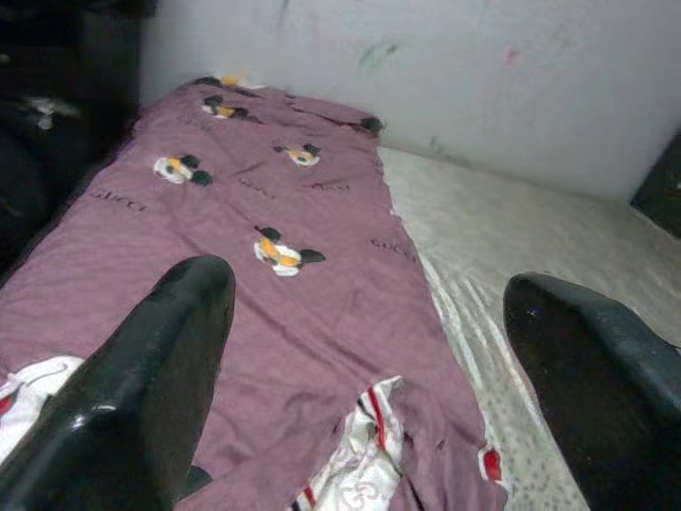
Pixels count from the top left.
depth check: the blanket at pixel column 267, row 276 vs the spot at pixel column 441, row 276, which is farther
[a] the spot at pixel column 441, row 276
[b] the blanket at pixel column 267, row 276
[a] the spot at pixel column 441, row 276
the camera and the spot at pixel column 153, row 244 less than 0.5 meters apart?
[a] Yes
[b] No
[b] No
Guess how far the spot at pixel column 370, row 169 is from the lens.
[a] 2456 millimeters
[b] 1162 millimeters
[b] 1162 millimeters
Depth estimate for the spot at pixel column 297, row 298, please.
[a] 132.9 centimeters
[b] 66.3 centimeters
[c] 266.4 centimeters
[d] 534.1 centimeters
[b] 66.3 centimeters
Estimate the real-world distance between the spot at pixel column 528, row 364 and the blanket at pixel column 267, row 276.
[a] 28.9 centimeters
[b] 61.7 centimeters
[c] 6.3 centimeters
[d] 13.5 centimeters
[b] 61.7 centimeters
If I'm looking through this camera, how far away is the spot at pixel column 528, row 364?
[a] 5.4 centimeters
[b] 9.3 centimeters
[b] 9.3 centimeters
